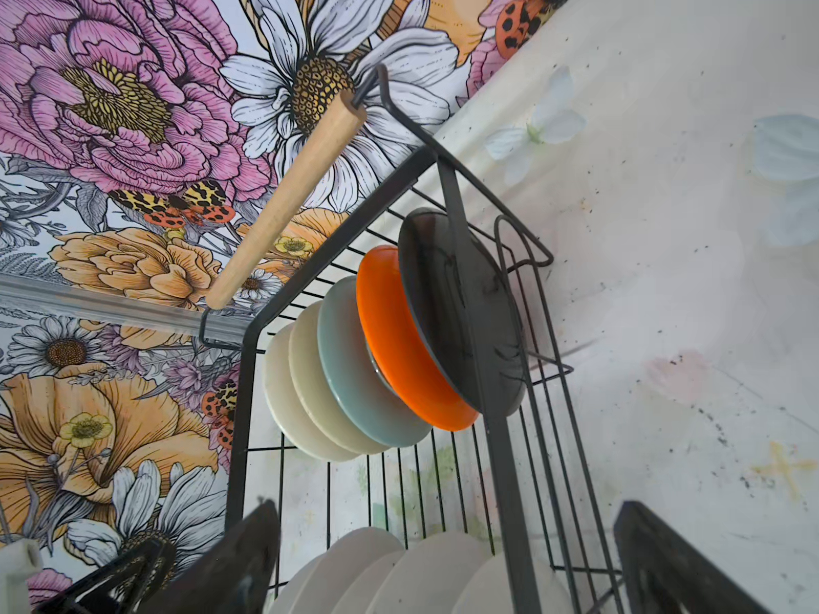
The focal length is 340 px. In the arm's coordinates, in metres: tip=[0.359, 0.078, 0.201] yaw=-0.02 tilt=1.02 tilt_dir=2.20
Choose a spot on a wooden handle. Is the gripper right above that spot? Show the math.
Wooden handle: at (285, 207)
Going straight down, the gripper lands at: (647, 468)
Error right in the image ≈ -0.151 m
Error up in the image ≈ 0.162 m
Image right, in the arm's axes = (cos(yaw), sin(yaw)) = (cos(-0.02), sin(-0.02)) = (1.000, -0.020)
Image up, in the arm's axes = (-sin(yaw), cos(yaw)) = (0.020, 1.000)
Move = error right × image right + error up × image up = -0.151 × (1.000, -0.020) + 0.162 × (0.020, 1.000) = (-0.148, 0.165) m
New position = tip + move = (0.359, 0.078) + (-0.148, 0.165) = (0.211, 0.243) m
Distance to move = √((-0.148)² + 0.165²) = 0.222 m
Lined up (within 0.02 m)? 0.222 ≥ 0.02, so no
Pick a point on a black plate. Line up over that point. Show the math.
Black plate: at (429, 287)
Going straight down, the gripper lands at: (647, 468)
Error right in the image ≈ -0.062 m
Error up in the image ≈ 0.096 m
Image right, in the arm's axes = (cos(yaw), sin(yaw)) = (cos(-0.02), sin(-0.02)) = (1.000, -0.020)
Image up, in the arm's axes = (-sin(yaw), cos(yaw)) = (0.020, 1.000)
Move = error right × image right + error up × image up = -0.062 × (1.000, -0.020) + 0.096 × (0.020, 1.000) = (-0.060, 0.097) m
New position = tip + move = (0.359, 0.078) + (-0.060, 0.097) = (0.299, 0.175) m
Distance to move = √((-0.060)² + 0.097²) = 0.114 m
Lined up before moving (within 0.02 m)? 0.114 ≥ 0.02, so no
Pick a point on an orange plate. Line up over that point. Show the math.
Orange plate: at (392, 341)
Going straight down, the gripper lands at: (647, 468)
Error right in the image ≈ -0.086 m
Error up in the image ≈ 0.069 m
Image right, in the arm's axes = (cos(yaw), sin(yaw)) = (cos(-0.02), sin(-0.02)) = (1.000, -0.020)
Image up, in the arm's axes = (-sin(yaw), cos(yaw)) = (0.020, 1.000)
Move = error right × image right + error up × image up = -0.086 × (1.000, -0.020) + 0.069 × (0.020, 1.000) = (-0.085, 0.071) m
New position = tip + move = (0.359, 0.078) + (-0.085, 0.071) = (0.274, 0.149) m
Distance to move = √((-0.085)² + 0.071²) = 0.111 m
Lined up before moving (within 0.02 m)? 0.111 ≥ 0.02, so no
